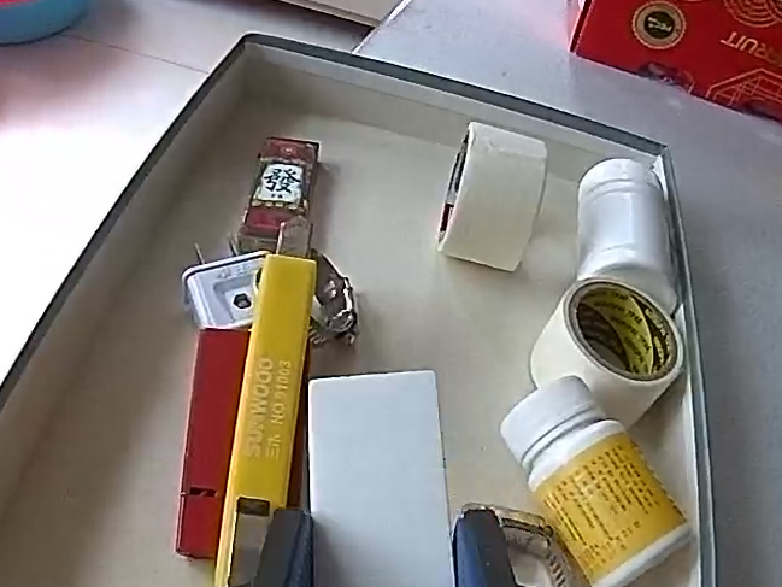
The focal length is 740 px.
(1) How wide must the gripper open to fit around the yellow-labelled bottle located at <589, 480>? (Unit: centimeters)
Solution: Approx. 3.3cm.
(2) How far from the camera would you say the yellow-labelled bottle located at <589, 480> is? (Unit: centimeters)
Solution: Approx. 20.2cm.
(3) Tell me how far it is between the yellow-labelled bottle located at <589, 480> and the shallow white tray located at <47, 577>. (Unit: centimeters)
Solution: Approx. 15.6cm.
